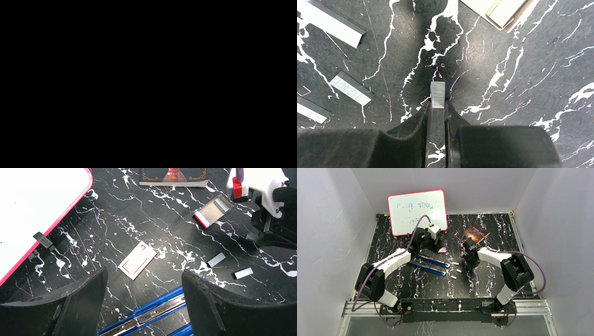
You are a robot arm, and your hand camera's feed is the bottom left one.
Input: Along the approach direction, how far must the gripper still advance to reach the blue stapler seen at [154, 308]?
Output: 0.011 m
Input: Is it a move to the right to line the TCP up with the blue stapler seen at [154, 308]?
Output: Yep
